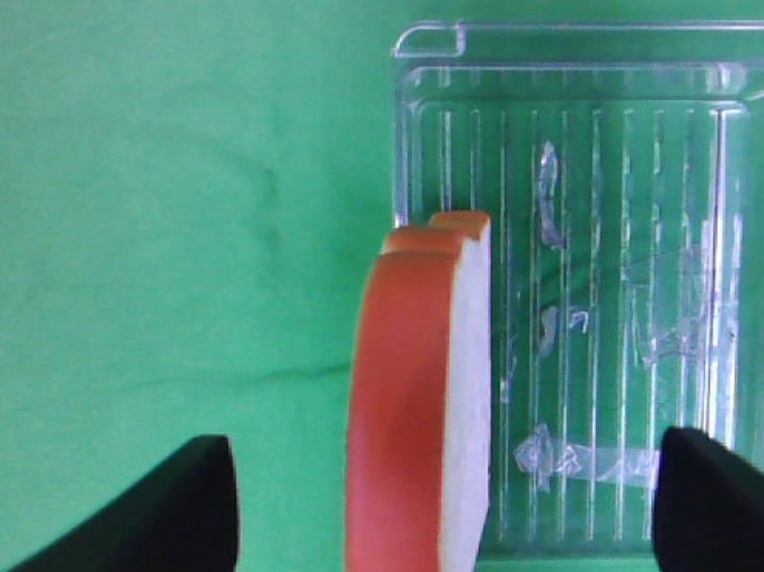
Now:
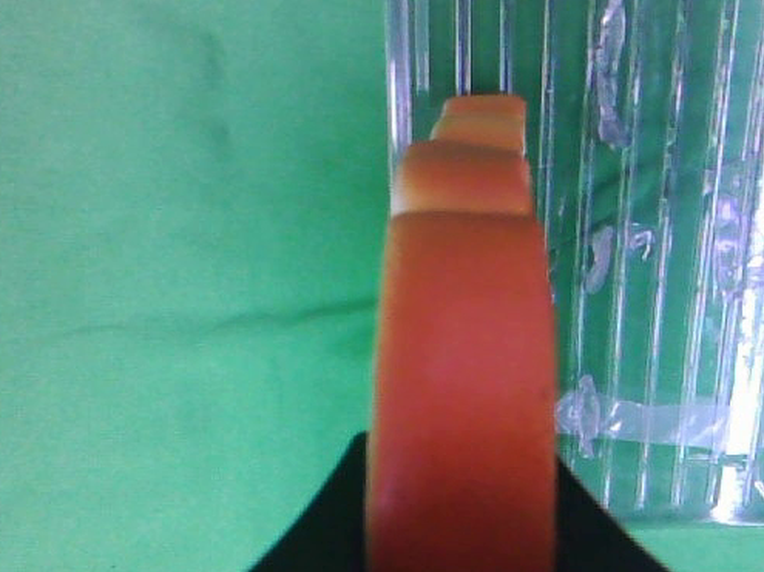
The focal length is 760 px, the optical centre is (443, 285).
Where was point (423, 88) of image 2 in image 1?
[417, 206]
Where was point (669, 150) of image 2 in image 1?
[594, 252]
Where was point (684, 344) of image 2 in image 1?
[615, 400]
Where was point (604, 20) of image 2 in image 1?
[542, 162]
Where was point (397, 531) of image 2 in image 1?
moved
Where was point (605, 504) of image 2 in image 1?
[561, 535]
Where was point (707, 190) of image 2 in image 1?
[623, 281]
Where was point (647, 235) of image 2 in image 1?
[583, 314]
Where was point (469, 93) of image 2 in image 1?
[450, 210]
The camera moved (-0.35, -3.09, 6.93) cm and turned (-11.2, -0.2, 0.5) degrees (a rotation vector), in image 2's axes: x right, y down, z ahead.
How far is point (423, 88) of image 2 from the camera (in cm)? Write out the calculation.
Match in image 1: (417, 206)
Lens distortion: small
Corrected for the turn = (417, 206) rotated by (11.2, 0.2, -0.5) degrees = (417, 51)
Parallax in y = 51 - 88 = -37 px
Pixels from centre = 51 - 285 = -234 px
Depth = (focal length * move down - pixels from centre * move ahead) / parallax = (760 * (-3.09) - (-234) * 6.93) / (-37) = (-2348.4 - (-1621.62)) / (-37) = -726.78 / (-37) = 19.6 cm
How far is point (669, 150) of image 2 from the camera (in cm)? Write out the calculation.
Match in image 1: (594, 252)
Lens distortion: small
Corrected for the turn = (594, 252) rotated by (11.2, 0.2, -0.5) degrees = (600, 98)
Parallax in x = 600 - 669 = -69 px
Pixels from centre = 600 - 443 = 157 px
Depth = (focal length * move right - pixels from centre * move ahead) / parallax = (760 * (-0.35) - 157 * 6.93) / (-69) = (-266 - 1088.01) / (-69) = -1354.01 / (-69) = 19.6 cm
